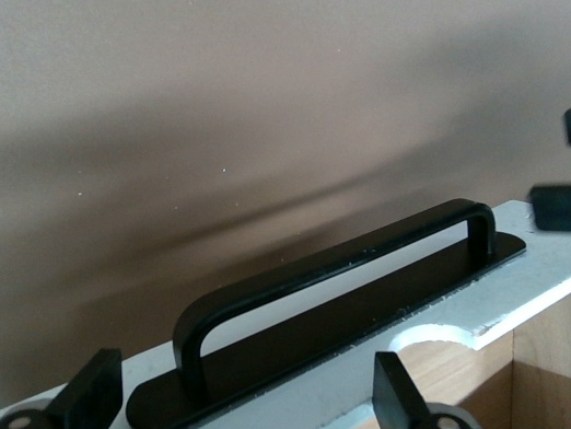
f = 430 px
From the hand camera's perspective, the handle near (241, 298) is offset from the gripper centerline by 2 cm up.
